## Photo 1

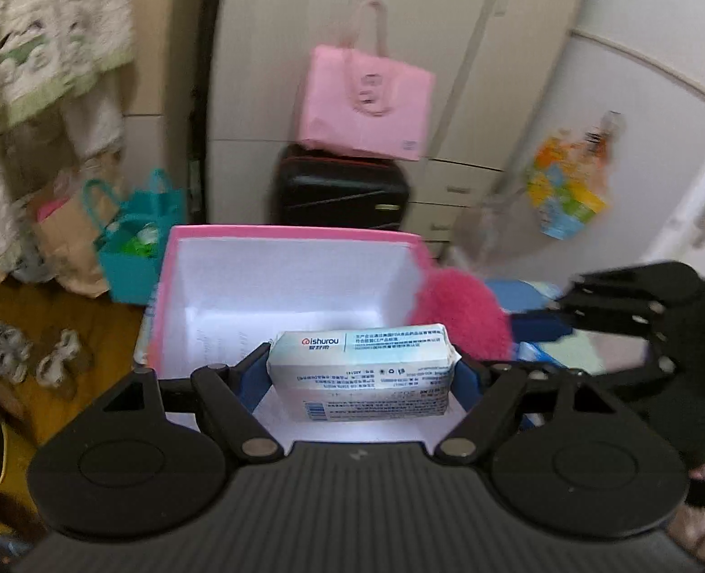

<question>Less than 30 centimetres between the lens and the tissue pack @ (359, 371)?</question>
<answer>yes</answer>
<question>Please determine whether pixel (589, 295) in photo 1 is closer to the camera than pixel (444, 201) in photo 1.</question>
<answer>yes</answer>
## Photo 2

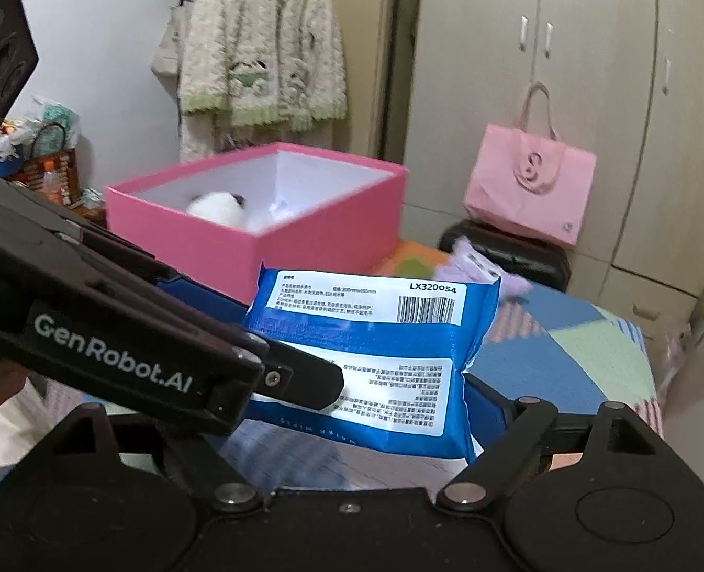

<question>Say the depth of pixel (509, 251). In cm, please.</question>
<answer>91.7 centimetres</answer>
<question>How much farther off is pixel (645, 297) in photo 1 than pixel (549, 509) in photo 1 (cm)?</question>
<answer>9.3 centimetres</answer>
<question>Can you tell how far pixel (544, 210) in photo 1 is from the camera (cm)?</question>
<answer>85.7 centimetres</answer>
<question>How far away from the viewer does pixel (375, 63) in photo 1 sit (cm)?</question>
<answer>70.0 centimetres</answer>
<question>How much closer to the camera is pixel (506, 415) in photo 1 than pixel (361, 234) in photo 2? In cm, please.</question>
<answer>32.1 centimetres</answer>
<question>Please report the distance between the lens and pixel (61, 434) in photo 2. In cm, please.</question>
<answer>6.3 centimetres</answer>
